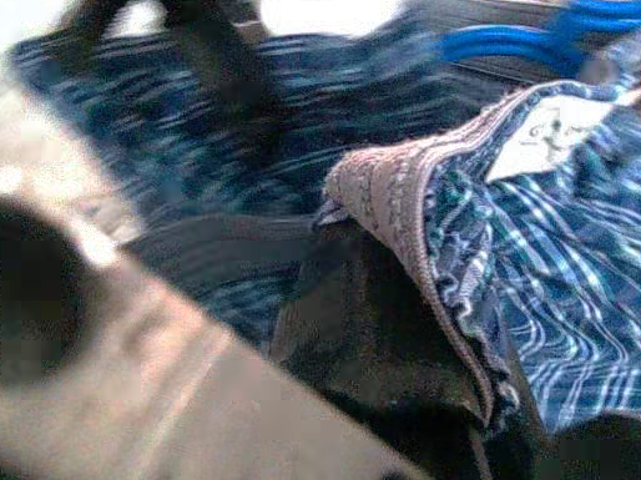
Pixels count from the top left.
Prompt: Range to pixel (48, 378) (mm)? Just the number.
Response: 46

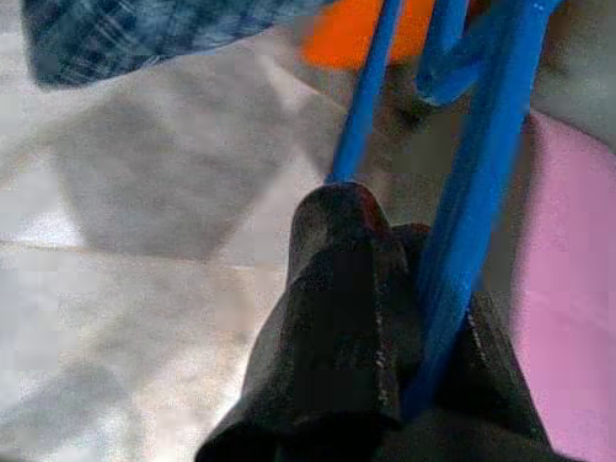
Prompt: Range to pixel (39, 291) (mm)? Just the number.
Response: 734

